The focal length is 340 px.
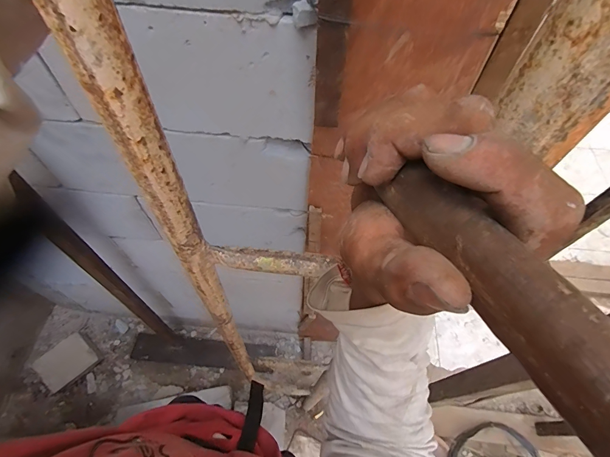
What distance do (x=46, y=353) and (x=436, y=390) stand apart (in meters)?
1.52

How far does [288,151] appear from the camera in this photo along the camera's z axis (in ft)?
2.03

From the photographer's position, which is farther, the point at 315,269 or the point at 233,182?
the point at 233,182

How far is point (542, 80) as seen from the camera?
13.4cm

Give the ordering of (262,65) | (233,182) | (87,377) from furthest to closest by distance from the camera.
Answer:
(87,377), (233,182), (262,65)

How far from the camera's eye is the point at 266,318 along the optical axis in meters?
1.39

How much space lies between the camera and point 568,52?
0.403ft

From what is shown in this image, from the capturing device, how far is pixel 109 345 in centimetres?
153.2

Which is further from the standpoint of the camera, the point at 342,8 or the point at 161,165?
the point at 342,8

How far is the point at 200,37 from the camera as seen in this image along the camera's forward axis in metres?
0.44

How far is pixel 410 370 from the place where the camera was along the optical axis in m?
0.27

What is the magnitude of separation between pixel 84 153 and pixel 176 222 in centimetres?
55.4

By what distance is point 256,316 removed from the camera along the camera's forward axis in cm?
136.6

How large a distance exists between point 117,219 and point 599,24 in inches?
38.70

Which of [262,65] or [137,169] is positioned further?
[262,65]

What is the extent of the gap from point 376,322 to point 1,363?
65.06 inches

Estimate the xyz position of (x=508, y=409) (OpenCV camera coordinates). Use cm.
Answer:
(85.3, 76.1, 144.4)

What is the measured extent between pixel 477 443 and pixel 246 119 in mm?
1532

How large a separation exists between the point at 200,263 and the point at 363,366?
0.16 metres

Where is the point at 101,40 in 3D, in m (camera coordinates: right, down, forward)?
(-0.077, -0.072, 0.131)

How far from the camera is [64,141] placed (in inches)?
24.74

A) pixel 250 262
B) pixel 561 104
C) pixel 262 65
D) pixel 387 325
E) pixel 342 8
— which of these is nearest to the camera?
pixel 561 104

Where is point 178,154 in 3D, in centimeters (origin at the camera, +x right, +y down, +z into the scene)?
(-23.1, -13.5, 62.9)
